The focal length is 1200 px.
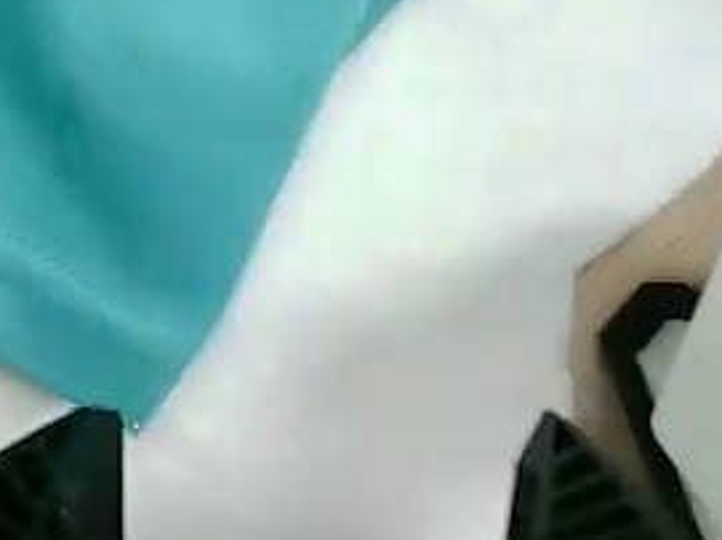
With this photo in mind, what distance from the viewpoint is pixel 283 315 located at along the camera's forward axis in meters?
0.214

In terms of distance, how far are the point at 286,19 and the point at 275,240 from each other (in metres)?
0.038

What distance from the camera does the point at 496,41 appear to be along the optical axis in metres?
0.200

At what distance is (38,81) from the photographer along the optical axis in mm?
186

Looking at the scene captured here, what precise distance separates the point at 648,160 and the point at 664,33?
0.86 inches

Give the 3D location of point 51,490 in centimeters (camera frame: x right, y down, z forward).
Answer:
(-3.0, 2.2, 11.6)

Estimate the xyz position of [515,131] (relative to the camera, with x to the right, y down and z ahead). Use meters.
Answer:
(0.025, -0.023, 0.207)

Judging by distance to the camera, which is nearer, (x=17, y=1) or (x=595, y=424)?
(x=17, y=1)

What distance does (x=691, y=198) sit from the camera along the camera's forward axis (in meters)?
0.225

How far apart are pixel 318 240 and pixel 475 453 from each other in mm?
55

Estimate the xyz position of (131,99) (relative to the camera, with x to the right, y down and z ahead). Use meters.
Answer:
(-0.036, -0.027, 0.190)

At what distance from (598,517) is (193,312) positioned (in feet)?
0.352

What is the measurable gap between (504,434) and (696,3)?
0.274ft

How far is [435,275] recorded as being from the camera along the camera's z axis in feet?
0.709

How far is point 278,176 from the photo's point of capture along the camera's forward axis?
0.657 feet

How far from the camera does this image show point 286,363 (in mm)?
218

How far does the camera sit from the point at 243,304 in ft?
0.693

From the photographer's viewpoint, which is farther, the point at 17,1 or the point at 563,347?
the point at 563,347

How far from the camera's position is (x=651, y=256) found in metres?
0.228

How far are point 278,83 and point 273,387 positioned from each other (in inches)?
2.26
